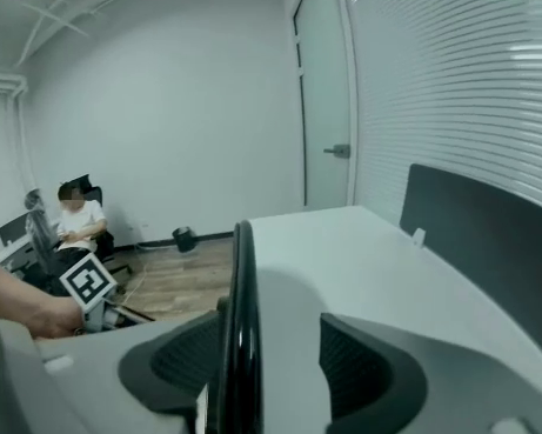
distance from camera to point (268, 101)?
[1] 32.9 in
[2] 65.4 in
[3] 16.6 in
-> 2
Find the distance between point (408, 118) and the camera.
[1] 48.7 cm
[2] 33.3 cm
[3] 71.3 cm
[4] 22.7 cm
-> 1
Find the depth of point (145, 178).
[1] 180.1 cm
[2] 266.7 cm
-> 1
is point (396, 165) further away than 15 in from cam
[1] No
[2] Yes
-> 2
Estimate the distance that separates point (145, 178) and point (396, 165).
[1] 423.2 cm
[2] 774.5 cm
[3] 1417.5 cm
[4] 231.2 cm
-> 4
